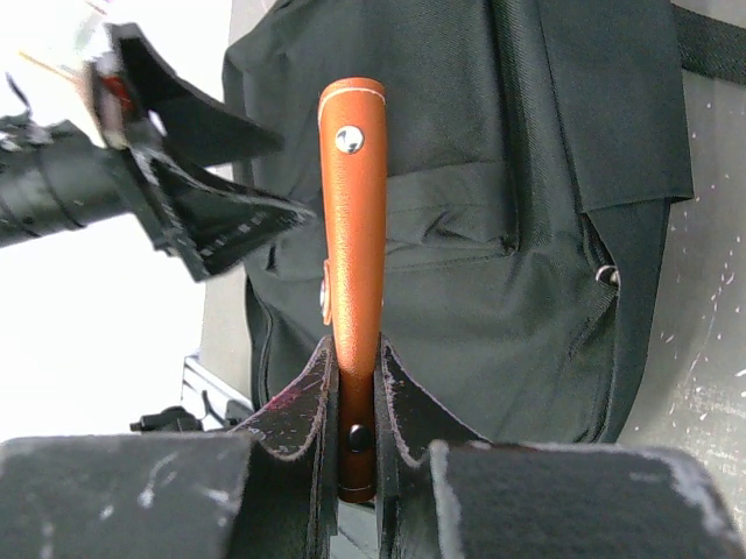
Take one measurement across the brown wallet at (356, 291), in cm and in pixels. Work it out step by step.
Real size ≈ 10.7 cm
Opposite edges: (351, 77), (362, 502)
Size in pixels = √((362 - 351)² + (502 - 77)²) = 425 px
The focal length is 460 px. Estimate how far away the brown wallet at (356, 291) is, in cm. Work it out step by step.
Depth = focal length × real size / size in pixels = 460 × 10.7 / 425 = 11.6 cm
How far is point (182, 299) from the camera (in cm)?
79.8
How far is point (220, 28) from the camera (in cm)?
77.9
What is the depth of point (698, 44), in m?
0.235
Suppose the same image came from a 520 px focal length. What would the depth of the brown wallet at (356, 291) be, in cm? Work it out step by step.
Depth = focal length × real size / size in pixels = 520 × 10.7 / 425 = 13.1 cm
